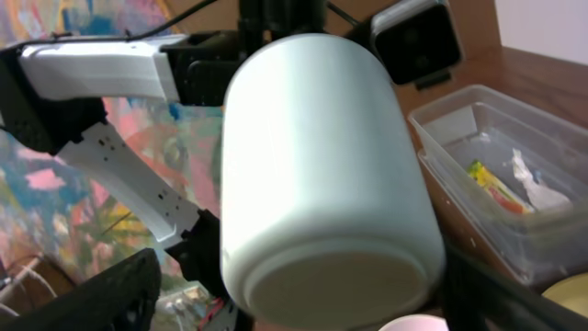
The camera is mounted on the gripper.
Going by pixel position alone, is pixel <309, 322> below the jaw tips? yes
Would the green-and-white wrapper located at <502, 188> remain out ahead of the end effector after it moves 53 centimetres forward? no
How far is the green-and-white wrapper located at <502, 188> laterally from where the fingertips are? 29.8 centimetres right
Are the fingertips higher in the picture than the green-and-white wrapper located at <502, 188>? no
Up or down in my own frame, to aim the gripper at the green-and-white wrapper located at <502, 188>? down
